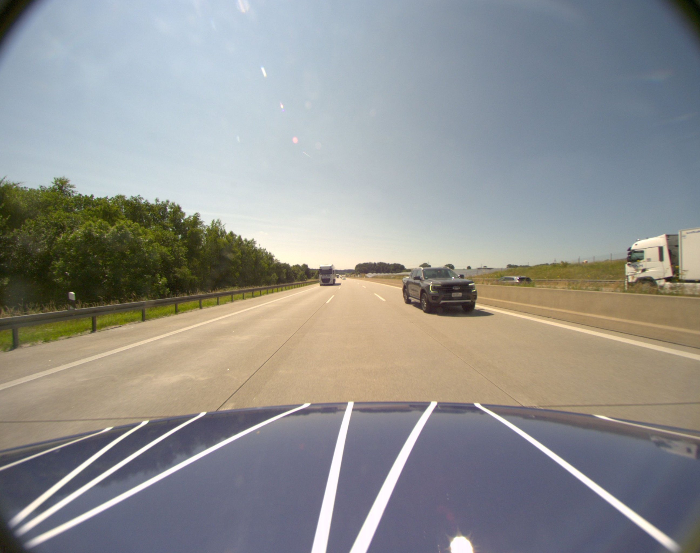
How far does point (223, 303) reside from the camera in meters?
17.6

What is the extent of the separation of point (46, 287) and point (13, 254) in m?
3.35

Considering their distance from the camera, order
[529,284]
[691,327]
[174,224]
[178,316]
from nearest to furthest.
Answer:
[691,327] → [529,284] → [178,316] → [174,224]

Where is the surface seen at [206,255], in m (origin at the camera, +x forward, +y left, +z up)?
(40.21, 23.72, 3.97)

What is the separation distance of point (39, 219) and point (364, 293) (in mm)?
24414

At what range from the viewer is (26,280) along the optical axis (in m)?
17.1

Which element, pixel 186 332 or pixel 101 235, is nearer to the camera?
pixel 186 332

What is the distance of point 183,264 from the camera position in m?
28.5

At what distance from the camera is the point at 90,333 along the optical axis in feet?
28.0

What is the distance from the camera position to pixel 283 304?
15.6 m

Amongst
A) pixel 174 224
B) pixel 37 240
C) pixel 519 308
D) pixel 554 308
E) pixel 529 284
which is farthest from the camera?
pixel 174 224

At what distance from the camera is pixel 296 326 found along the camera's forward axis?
28.2ft

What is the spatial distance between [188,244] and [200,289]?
6.61 metres

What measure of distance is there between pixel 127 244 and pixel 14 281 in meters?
7.99

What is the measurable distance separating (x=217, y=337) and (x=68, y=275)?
593 inches

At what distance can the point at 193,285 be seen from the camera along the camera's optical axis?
31195 mm

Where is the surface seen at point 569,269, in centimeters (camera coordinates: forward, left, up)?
(3668, -3251, 146)

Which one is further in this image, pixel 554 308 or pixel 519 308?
pixel 519 308

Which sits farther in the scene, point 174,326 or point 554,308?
point 174,326

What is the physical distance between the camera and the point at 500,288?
11.1 metres

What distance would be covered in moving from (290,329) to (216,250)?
128ft

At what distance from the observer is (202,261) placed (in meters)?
39.7

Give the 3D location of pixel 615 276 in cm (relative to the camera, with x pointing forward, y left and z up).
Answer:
(2805, -3015, 27)
